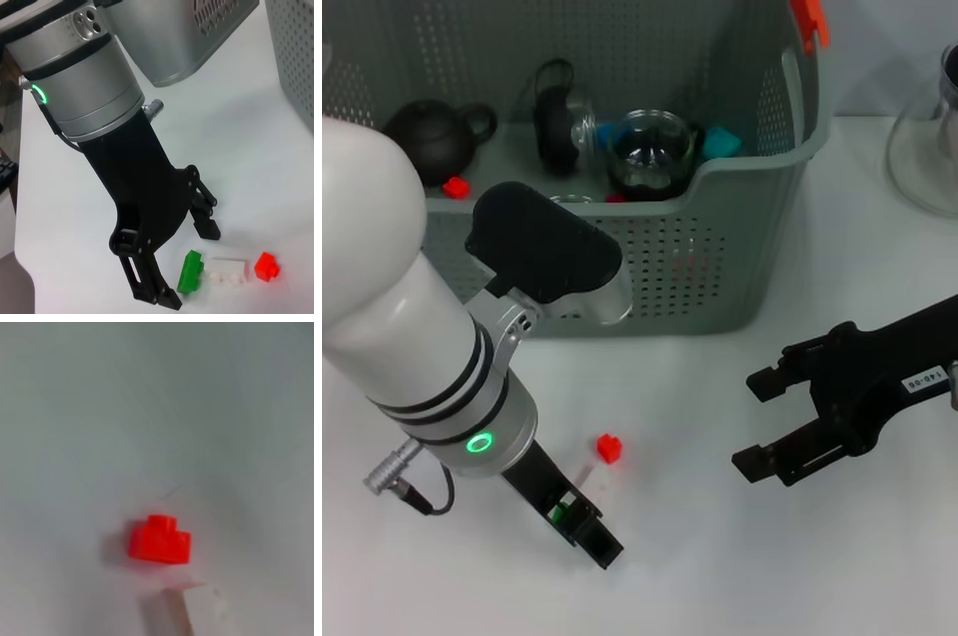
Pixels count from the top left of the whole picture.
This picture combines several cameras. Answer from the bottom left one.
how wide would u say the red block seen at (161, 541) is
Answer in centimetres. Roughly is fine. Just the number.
2

